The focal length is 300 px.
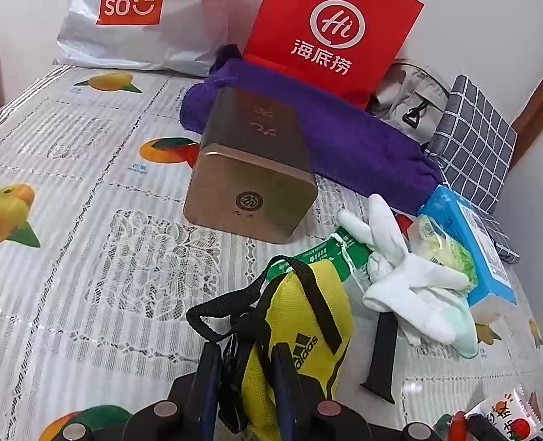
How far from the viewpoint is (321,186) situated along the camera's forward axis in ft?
1.023

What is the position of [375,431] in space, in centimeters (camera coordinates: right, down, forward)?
(3.0, 5.5, 6.3)

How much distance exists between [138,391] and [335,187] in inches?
10.75

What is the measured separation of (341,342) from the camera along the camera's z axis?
0.155 m

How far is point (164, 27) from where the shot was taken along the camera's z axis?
30.6cm

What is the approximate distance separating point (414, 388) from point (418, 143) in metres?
0.410

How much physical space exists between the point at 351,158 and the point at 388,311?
175 mm

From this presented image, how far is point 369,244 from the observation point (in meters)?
0.246

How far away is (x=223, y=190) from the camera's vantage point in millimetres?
190

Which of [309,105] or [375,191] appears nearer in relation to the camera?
[375,191]

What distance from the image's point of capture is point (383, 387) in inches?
6.69

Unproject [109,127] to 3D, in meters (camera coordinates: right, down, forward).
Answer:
(-0.153, -0.098, 0.253)

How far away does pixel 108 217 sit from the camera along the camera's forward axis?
184 millimetres

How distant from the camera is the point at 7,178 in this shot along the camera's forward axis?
0.552 ft

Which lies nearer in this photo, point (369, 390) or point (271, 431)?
point (271, 431)

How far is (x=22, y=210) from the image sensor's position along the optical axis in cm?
15.7

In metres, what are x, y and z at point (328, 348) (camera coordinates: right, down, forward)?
(0.031, 0.067, 0.148)

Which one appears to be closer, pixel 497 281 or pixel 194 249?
pixel 194 249

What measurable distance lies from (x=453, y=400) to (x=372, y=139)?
396 mm

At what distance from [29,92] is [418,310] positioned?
460mm

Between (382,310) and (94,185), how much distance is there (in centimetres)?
23.4

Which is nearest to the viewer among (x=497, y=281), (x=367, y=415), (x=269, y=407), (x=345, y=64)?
(x=269, y=407)

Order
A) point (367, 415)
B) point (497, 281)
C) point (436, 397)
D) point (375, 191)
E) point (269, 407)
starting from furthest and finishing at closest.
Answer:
point (375, 191) > point (497, 281) > point (436, 397) > point (367, 415) > point (269, 407)
